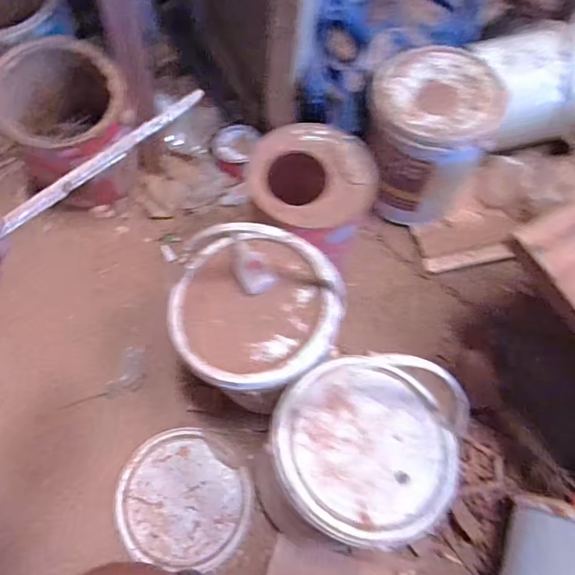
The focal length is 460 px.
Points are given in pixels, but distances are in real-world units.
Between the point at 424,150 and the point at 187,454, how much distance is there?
53.0 centimetres

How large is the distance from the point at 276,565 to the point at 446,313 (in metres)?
0.459

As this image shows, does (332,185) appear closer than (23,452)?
Yes

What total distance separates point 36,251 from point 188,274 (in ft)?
1.196

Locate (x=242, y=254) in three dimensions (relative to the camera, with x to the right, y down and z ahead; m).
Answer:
(-0.052, -0.037, 0.533)

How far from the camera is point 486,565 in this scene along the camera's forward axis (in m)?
0.590

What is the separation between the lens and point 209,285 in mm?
522

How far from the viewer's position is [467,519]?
0.604 metres

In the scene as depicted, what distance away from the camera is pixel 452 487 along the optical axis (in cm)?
43.8

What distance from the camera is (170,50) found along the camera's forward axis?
0.887m

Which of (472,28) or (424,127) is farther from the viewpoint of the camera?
(472,28)

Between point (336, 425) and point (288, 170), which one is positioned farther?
point (288, 170)

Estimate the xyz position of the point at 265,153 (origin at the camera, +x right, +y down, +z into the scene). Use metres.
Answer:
(-0.029, -0.169, 0.590)

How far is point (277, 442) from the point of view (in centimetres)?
43.1

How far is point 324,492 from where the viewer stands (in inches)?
16.30

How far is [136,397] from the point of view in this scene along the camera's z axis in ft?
2.214

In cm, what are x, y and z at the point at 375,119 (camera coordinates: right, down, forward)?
(12.6, -24.1, 68.3)

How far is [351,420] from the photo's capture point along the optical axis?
45.0 centimetres

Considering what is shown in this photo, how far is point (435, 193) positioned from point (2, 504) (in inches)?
30.17

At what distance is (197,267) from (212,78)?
0.529 m

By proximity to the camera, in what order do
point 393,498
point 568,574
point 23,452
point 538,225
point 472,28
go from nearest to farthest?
point 393,498 < point 568,574 < point 538,225 < point 23,452 < point 472,28

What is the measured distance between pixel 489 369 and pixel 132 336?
21.27 inches

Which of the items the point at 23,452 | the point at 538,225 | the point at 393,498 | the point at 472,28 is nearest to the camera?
the point at 393,498
